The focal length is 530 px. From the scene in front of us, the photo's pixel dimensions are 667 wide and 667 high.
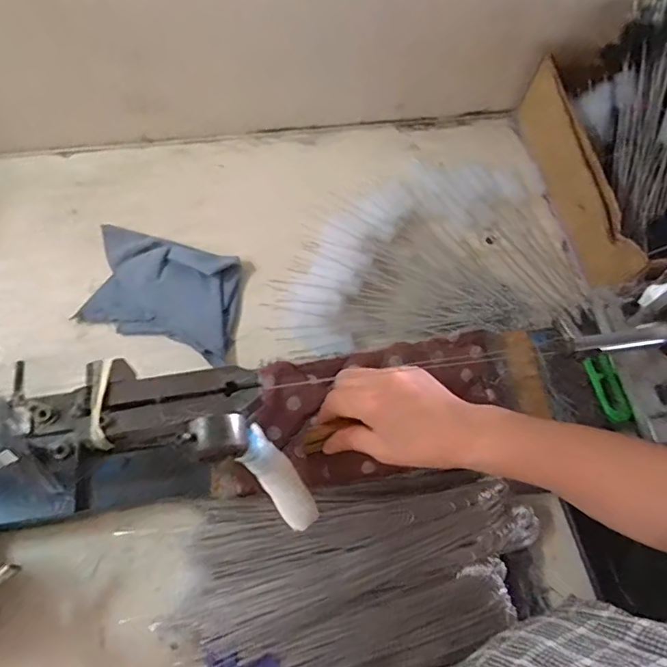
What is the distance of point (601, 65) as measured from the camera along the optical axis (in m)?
0.591

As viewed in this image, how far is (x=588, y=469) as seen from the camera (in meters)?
0.372

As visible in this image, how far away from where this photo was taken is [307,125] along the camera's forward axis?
0.664m

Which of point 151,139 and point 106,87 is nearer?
point 106,87

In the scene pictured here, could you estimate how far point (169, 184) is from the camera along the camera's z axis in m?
0.608

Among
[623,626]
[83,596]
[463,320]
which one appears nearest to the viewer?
[623,626]

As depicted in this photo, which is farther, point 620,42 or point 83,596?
point 620,42

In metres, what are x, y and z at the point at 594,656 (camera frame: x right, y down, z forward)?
(0.137, 0.169, 0.278)

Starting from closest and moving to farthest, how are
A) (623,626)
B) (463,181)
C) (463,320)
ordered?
(623,626) < (463,320) < (463,181)

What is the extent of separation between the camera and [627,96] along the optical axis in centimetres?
57.6

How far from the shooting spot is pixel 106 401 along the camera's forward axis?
0.340 m

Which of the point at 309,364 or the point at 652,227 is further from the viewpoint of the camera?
the point at 652,227

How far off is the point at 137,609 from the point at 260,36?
573mm

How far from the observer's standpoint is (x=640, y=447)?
38.4 cm

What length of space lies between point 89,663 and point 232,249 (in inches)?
15.67

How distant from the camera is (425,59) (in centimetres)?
60.9

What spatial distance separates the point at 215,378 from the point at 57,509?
192mm

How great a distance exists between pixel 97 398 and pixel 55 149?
40.8 centimetres

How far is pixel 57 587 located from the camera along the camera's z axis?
0.444 metres

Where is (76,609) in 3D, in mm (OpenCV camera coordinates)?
(-212, 227, 437)

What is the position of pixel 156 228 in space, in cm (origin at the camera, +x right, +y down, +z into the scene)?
(-19.5, -11.6, 58.5)

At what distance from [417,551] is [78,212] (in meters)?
0.494

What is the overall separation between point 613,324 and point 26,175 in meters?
0.630
